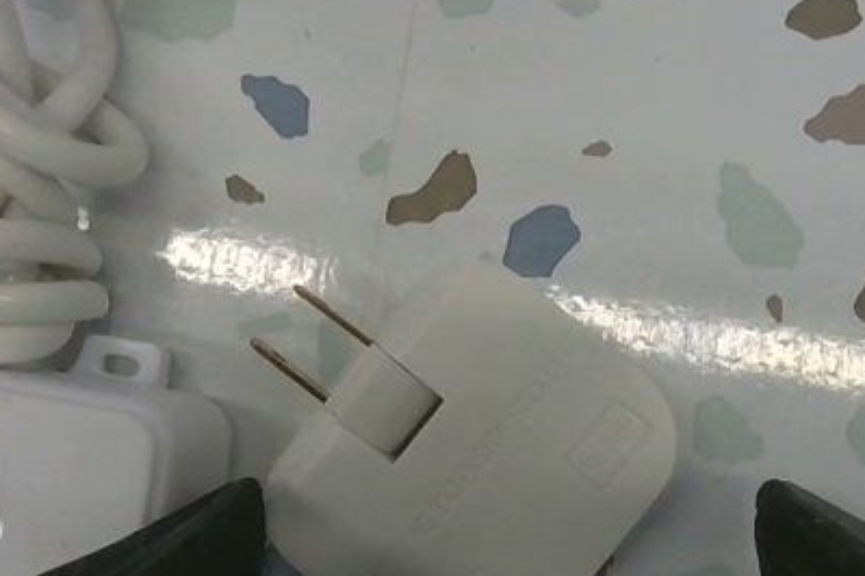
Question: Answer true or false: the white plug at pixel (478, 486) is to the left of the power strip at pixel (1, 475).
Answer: false

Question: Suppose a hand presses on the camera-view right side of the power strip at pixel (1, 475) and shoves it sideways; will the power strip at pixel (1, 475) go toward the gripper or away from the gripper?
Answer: away from the gripper

